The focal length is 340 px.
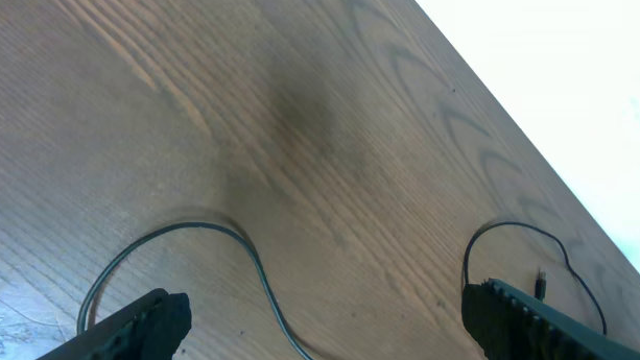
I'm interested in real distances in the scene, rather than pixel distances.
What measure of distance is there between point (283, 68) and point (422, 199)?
0.760 feet

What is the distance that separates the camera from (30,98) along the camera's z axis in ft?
0.867

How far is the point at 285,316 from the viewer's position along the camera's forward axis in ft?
1.074

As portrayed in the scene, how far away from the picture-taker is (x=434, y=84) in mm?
472

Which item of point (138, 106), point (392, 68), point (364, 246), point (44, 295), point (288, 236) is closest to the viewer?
point (44, 295)

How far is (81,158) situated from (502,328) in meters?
0.310

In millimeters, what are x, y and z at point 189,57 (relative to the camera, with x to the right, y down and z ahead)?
(-124, -116, 324)

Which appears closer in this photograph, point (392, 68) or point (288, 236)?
point (288, 236)

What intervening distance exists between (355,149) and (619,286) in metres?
0.606

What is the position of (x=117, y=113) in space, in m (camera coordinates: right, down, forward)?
(-0.173, -0.057, 0.290)

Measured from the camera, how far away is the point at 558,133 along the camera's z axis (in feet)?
1.723

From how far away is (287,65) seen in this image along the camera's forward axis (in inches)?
14.62

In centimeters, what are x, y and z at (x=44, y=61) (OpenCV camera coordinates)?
(-22.1, -9.5, 27.2)

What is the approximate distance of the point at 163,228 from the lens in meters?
0.292

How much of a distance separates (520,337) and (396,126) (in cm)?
37.5

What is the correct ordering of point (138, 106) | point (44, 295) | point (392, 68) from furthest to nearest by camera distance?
point (392, 68)
point (138, 106)
point (44, 295)

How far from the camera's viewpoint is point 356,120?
0.401 m

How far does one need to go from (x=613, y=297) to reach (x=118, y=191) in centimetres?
79.4

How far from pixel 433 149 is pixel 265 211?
247 mm

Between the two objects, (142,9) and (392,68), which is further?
(392,68)

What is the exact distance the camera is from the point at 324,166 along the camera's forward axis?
372 millimetres

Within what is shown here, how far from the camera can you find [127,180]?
0.936ft

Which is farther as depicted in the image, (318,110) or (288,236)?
(318,110)
